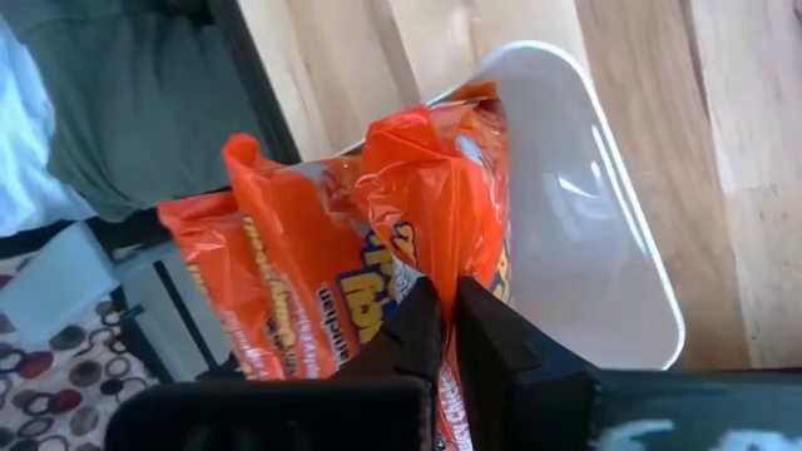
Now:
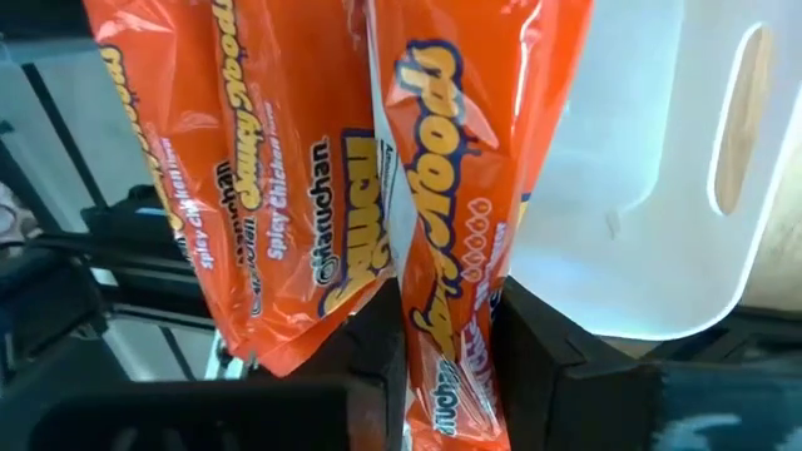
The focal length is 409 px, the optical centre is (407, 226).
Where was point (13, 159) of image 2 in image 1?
[144, 335]
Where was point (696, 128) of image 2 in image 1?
[647, 221]
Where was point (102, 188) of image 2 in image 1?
[211, 347]
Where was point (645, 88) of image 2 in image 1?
[594, 200]
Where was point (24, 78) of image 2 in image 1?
[152, 267]
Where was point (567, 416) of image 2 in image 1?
on the gripper
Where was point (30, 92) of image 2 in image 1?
[156, 277]
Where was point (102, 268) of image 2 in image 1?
hidden
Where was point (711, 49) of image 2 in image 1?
[630, 164]
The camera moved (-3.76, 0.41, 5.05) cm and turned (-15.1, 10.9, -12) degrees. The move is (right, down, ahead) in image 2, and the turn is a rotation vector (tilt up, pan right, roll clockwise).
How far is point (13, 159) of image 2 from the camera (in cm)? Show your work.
Same point in image 1: (144, 335)
Lens distortion: small
With the camera's turn undone = (144, 335) rotated by (15.1, -10.9, 12) degrees = (15, 160)
Shift in x = 15 - 13 = 2 px, too small to triangulate
Depth by eye ≈ 150.3 cm
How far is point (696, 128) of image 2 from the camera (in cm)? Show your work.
Same point in image 1: (647, 221)
Lens distortion: small
With the camera's turn undone = (647, 221) rotated by (15.1, -10.9, 12) degrees = (563, 156)
Shift in x = 563 - 696 = -133 px
Pixels from centre = 563 - 407 = 156 px
Depth = (focal length · move right - pixels from centre · move ahead) / shift = (409 · (-3.76) - 156 · 5.05) / (-133) = (-1537.84 - 787.8) / (-133) = -2325.64 / (-133) = 17.5 cm
